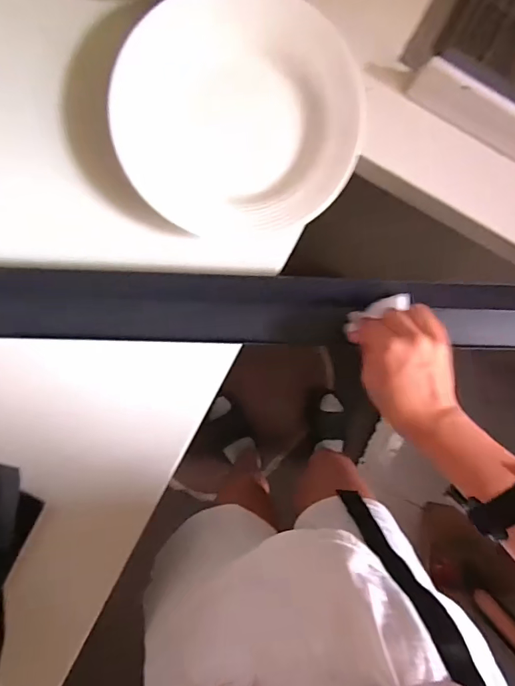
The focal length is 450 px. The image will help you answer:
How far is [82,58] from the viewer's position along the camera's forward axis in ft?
1.442

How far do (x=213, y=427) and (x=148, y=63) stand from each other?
87.9 centimetres

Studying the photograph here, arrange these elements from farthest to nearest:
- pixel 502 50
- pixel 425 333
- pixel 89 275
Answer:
pixel 502 50
pixel 89 275
pixel 425 333

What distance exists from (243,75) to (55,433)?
19.24 inches

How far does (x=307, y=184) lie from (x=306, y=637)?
0.385m

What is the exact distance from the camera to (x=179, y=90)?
1.371ft

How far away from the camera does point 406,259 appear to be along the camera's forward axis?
2.698 feet

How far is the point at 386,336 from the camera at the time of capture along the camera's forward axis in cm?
39.7

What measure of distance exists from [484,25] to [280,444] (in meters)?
0.936

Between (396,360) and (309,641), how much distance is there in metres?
0.231

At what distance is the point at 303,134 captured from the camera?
43.3 cm

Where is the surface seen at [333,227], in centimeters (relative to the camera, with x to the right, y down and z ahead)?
(14.3, -21.7, 86.0)

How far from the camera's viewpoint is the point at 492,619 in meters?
1.016

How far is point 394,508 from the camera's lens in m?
1.204

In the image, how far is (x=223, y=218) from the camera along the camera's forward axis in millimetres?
427

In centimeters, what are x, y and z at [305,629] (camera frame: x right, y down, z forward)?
(3.8, 22.3, 34.6)

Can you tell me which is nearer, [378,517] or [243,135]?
[243,135]

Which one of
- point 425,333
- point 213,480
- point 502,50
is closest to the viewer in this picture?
point 425,333

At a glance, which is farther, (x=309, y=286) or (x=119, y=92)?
(x=309, y=286)

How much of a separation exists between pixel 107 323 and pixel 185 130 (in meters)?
0.204

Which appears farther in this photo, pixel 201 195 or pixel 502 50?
pixel 502 50

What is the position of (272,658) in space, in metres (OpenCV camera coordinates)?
(0.011, 0.238, 0.334)

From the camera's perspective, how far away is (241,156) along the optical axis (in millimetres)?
436
